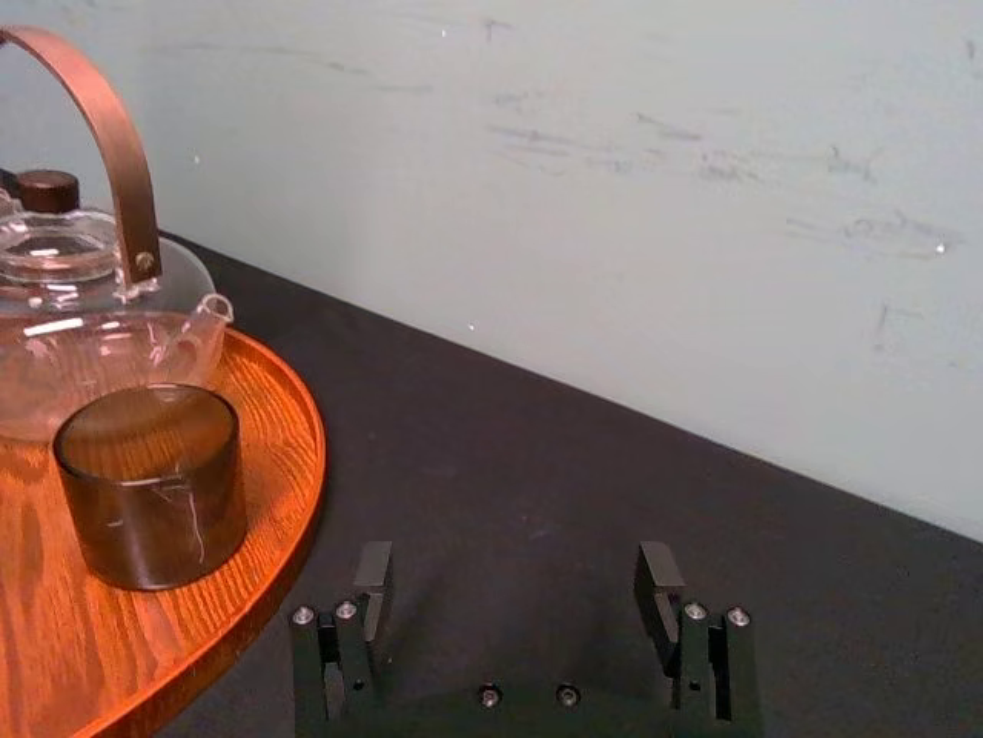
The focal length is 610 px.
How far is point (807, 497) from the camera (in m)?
0.361
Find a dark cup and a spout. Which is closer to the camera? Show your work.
Dark cup: pixel (148, 454), depth ≈ 27.0 cm
Spout: pixel (186, 357), depth ≈ 30.3 cm
Comparison: 27.0 < 30.3
Answer: dark cup
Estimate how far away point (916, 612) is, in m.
0.294
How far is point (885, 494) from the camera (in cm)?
36.7
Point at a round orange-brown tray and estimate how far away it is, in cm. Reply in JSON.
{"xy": [103, 660], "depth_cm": 21.5}
